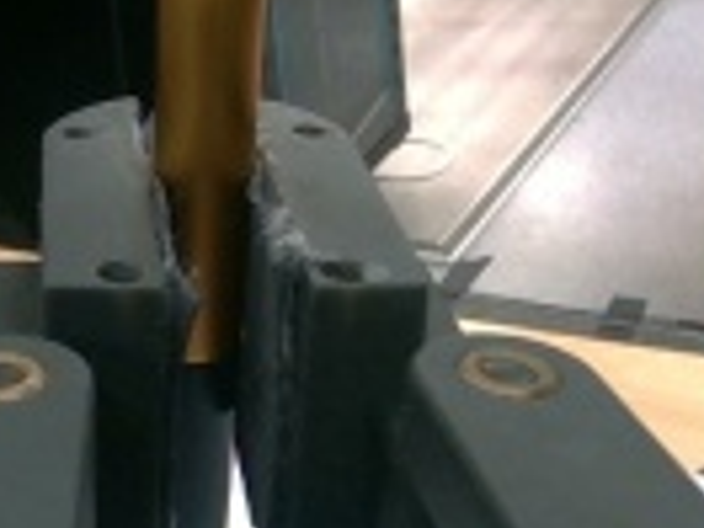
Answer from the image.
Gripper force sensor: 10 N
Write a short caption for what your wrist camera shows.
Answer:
Gripper jaws around a golden-brown rod
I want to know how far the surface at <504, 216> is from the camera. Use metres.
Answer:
2.080 m
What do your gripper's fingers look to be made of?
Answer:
They look like they're made of dark grey plastic.
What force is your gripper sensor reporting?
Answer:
10 N
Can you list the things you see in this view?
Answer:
I see my two dark grey gripper jaws, a golden-brown rod-like object between them, a dark angular object behind, and a light shiny surface with a raised edge.
